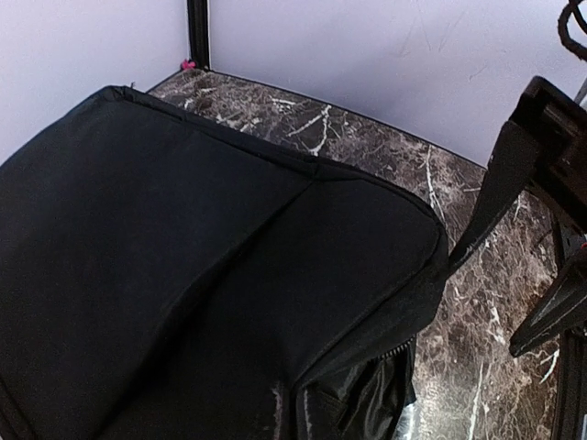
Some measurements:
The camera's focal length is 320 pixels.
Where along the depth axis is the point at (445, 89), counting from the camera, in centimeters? 44
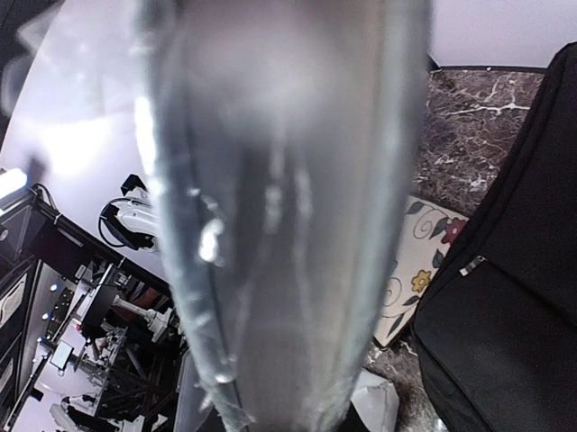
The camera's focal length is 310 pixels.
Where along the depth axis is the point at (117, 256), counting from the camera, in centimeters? 88
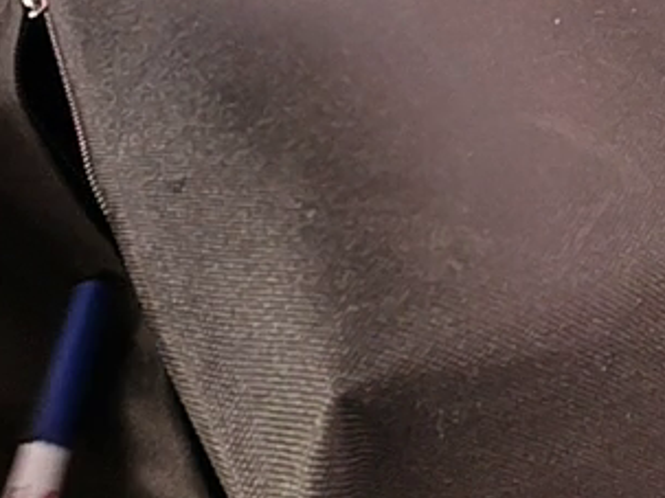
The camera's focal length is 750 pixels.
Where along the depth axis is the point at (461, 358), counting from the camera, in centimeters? 13
